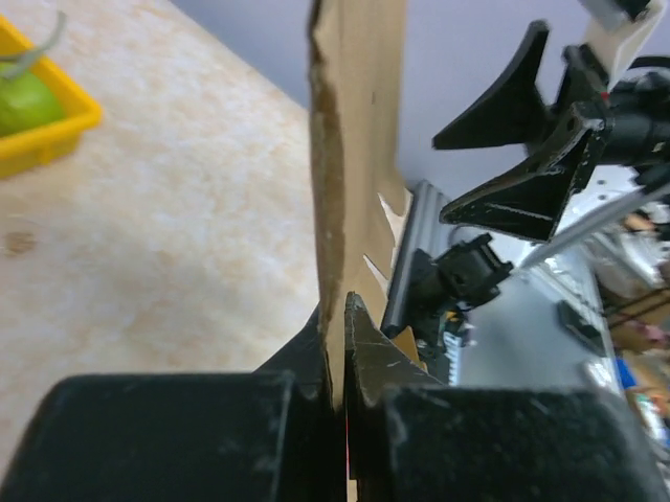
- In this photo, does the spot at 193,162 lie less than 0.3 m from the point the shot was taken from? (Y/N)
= N.
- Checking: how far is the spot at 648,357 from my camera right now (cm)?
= 287.1
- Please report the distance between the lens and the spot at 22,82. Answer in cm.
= 36.9
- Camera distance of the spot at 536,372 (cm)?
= 73.0
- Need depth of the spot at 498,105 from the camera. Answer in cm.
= 33.8
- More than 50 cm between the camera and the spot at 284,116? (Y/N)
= Y.
